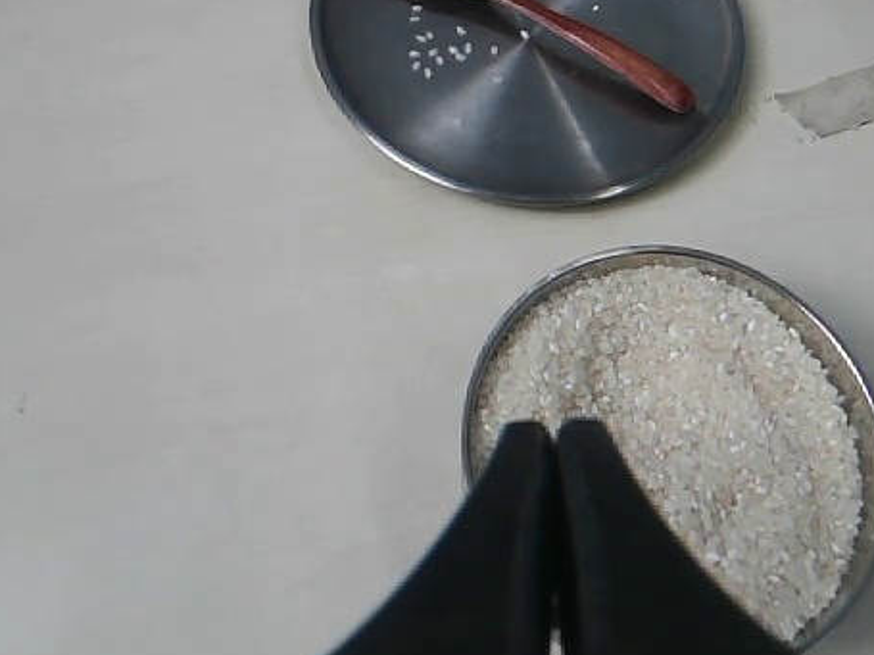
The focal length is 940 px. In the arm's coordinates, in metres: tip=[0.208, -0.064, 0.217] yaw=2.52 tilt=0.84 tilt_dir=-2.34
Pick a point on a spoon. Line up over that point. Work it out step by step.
Spoon: pixel (529, 6)
Going straight down, the gripper lands at: (434, 637)
Gap right in the image ≈ 0.029 m
Gap up in the image ≈ 0.270 m
Image right, in the arm's axes = (cos(yaw), sin(yaw)) = (cos(2.52), sin(2.52)) = (-0.813, 0.582)
Image up, in the arm's axes = (-sin(yaw), cos(yaw)) = (-0.582, -0.813)
Move = gap right × image right + gap up × image up = 0.029 × (-0.813, 0.582) + 0.270 × (-0.582, -0.813) = (-0.181, -0.203) m
Target = tip + move = (0.208, -0.064) + (-0.181, -0.203) = (0.027, -0.267) m
Length of the move = √((-0.181)² + (-0.203)²) = 0.272 m
Lined up to begin with (within 0.02 m)? 0.272 ≥ 0.02, so no
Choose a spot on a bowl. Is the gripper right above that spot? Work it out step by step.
Bowl: pixel (867, 421)
Going straight down, the gripper lands at: (434, 637)
Gap right in the image ≈ 0.137 m
Gap up in the image ≈ 0.063 m
Image right, in the arm's axes = (cos(yaw), sin(yaw)) = (cos(2.52), sin(2.52)) = (-0.813, 0.582)
Image up, in the arm's axes = (-sin(yaw), cos(yaw)) = (-0.582, -0.813)
Move = gap right × image right + gap up × image up = 0.137 × (-0.813, 0.582) + 0.063 × (-0.582, -0.813) = (-0.148, 0.029) m
Target = tip + move = (0.208, -0.064) + (-0.148, 0.029) = (0.060, -0.035) m
Length of the move = √((-0.148)² + 0.029²) = 0.151 m
Lined up (within 0.02 m)? 0.151 ≥ 0.02, so no
